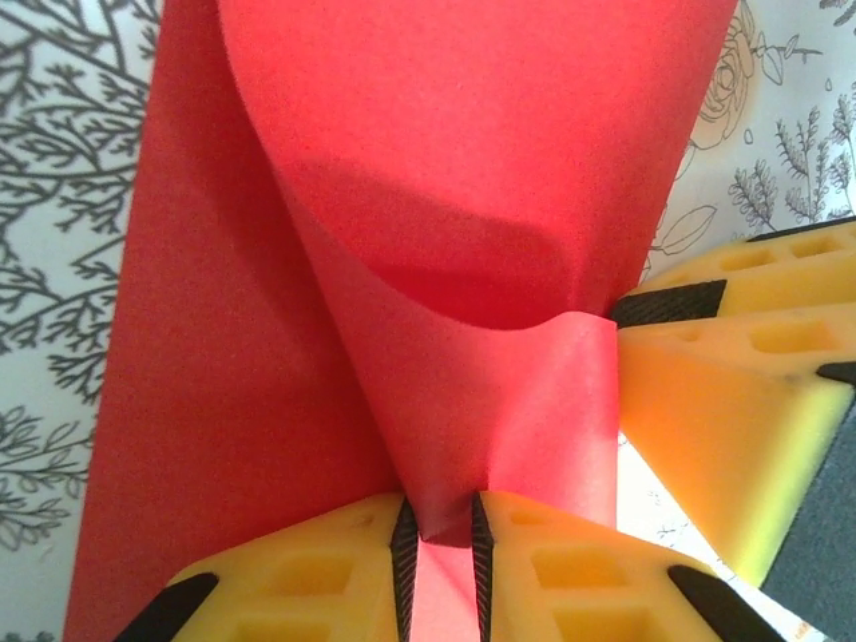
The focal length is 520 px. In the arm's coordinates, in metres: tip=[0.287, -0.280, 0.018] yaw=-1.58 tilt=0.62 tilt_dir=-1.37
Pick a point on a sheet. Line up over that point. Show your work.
Sheet: at (455, 161)
Going straight down, the gripper lands at: (442, 512)
Gap right in the image ~ 0.003 m
Gap up in the image ~ 0.060 m
Image right, in the arm's axes = (cos(yaw), sin(yaw)) = (cos(-1.58), sin(-1.58)) = (-0.009, -1.000)
Image up, in the arm's axes = (-sin(yaw), cos(yaw)) = (1.000, -0.009)
Move = gap right * image right + gap up * image up = 0.003 * (-0.009, -1.000) + 0.060 * (1.000, -0.009) = (0.060, -0.004) m
Target = tip + move = (0.287, -0.280) + (0.060, -0.004) = (0.347, -0.284) m
Distance to move = sqrt(0.060**2 + (-0.004)**2) = 0.060 m
Lined up to begin with (within 0.02 m)? 0.060 >= 0.02, so no
